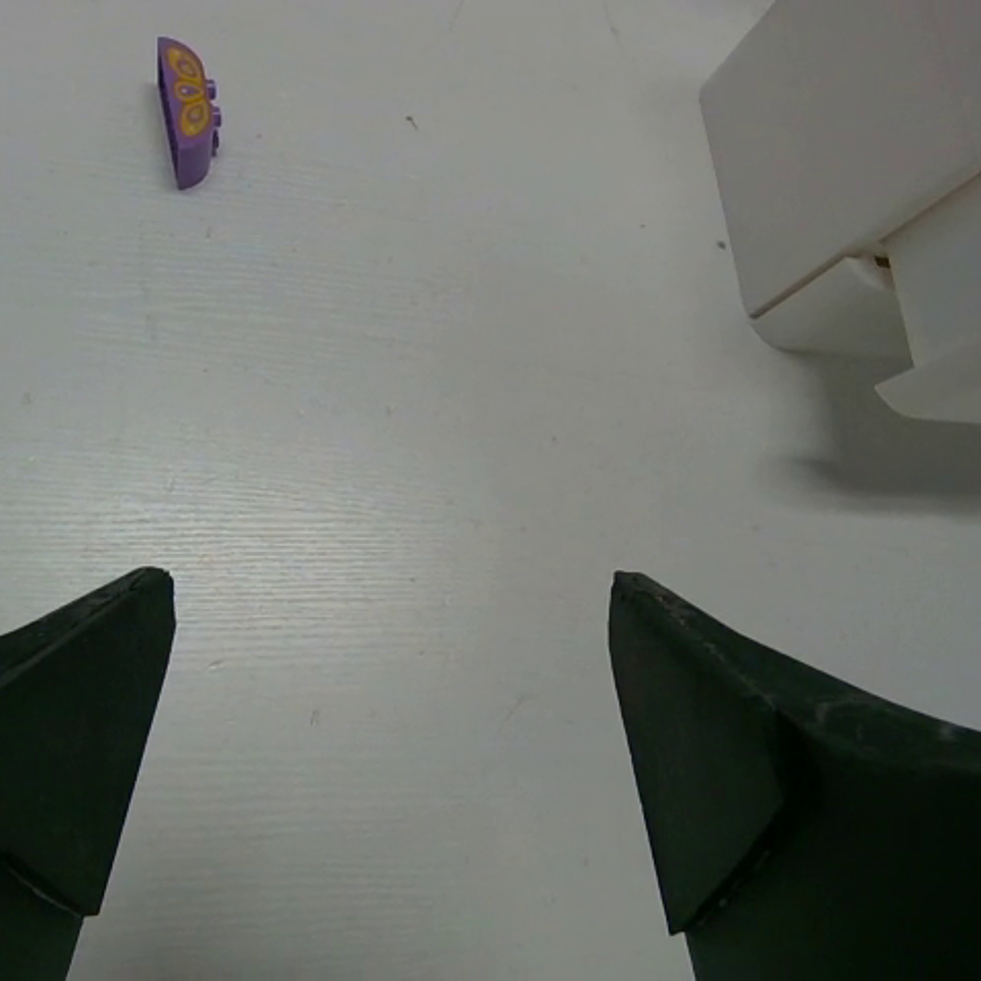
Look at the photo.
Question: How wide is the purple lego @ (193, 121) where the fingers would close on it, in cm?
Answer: About 2.4 centimetres across.

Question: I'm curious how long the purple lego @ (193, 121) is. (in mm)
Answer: My estimate is 63 millimetres.

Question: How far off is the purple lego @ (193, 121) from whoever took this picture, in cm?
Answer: About 37.8 centimetres from the camera.

